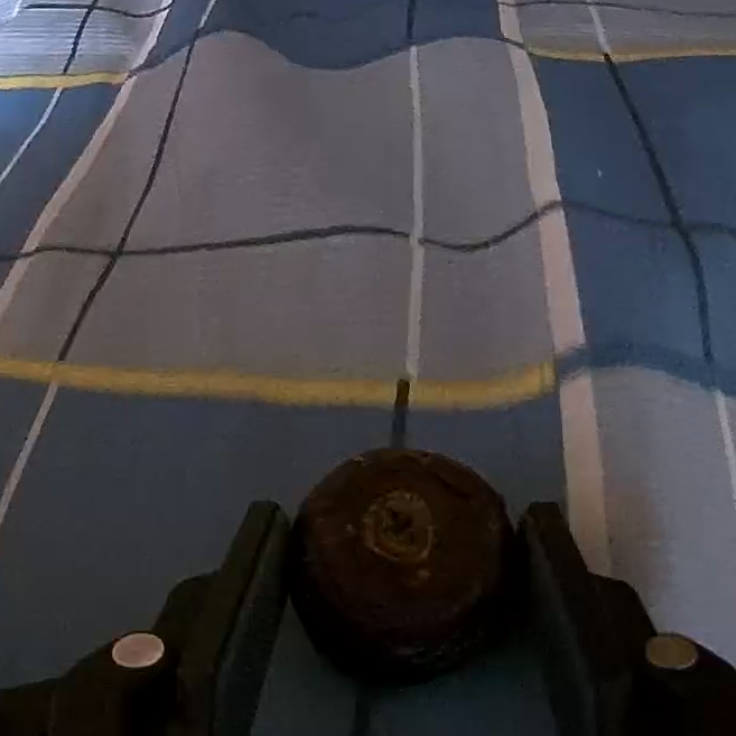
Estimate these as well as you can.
Teleop here, how wide is the dark round fruit so I can set the jaws, in centimetres? Just the number. Answer: 3.5
